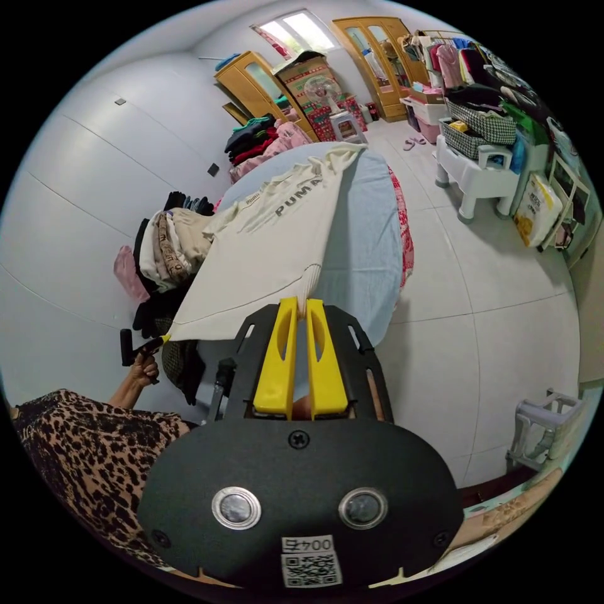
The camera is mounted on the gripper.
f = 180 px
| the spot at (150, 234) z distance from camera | 24.9 in |
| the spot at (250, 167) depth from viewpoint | 56.3 in |
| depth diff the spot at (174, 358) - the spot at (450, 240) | -14.4 in |
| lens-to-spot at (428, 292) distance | 40.4 in |
